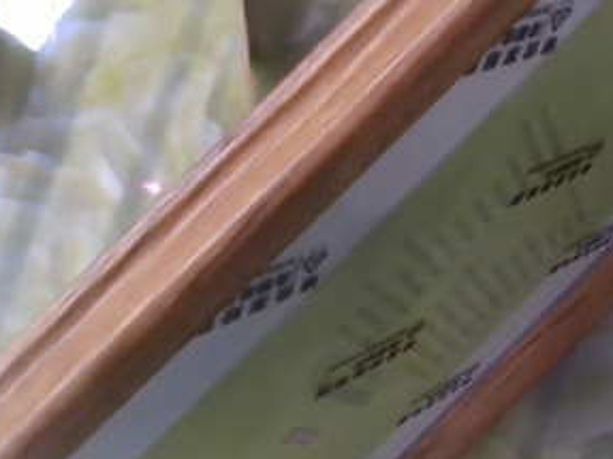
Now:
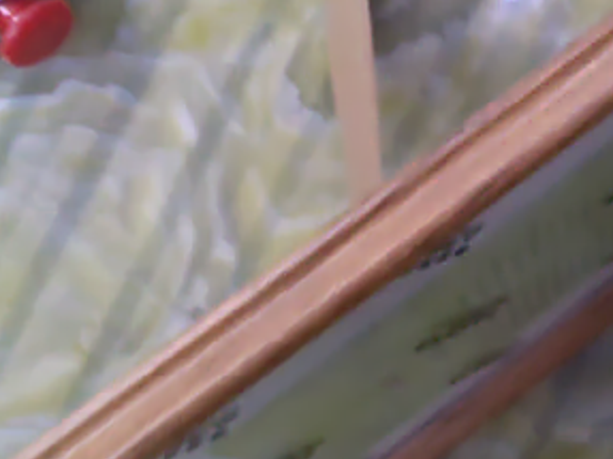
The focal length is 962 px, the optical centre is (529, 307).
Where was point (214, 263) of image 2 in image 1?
hidden
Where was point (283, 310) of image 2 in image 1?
[39, 386]
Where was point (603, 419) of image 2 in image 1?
[593, 437]
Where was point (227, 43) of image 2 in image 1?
[141, 90]
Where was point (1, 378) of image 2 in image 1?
out of view
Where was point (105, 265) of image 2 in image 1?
hidden
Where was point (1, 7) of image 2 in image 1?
out of view
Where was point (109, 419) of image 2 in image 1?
out of view
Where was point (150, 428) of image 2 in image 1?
out of view
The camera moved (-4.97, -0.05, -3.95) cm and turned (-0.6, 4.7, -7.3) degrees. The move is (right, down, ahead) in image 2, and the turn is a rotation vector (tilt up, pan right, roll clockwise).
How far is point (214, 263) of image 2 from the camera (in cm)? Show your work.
Same point in image 1: hidden, so can't triangulate
Depth by eye ≈ 44.6 cm
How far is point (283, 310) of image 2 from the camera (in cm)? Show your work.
Same point in image 1: (39, 386)
Lens distortion: small
Corrected for the turn = (39, 386) rotated by (0.6, -4.7, 7.3) degrees = (-70, 308)
Disparity in x = -70 - 283 = -353 px
Pixels from centre = -70 - 529 = -599 px
Depth = (focal length × move right - pixels from centre × move ahead) / disparity = (962 × (-4.97) - (-599) × (-3.95)) / (-353) = (-4781.14 - 2366.05) / (-353) = -7147.19 / (-353) = 20.2 cm
